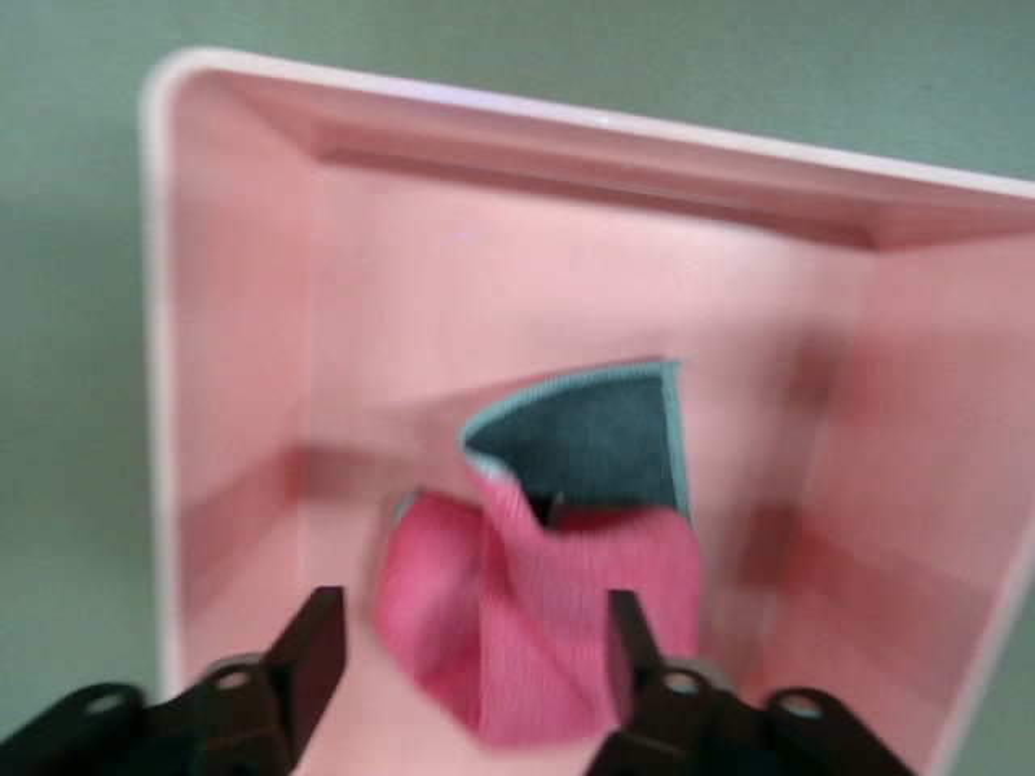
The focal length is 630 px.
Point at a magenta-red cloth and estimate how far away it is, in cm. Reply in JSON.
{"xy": [490, 613], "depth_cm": 23.4}
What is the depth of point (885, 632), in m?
0.223
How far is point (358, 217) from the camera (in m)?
0.231
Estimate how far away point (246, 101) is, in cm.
15.1
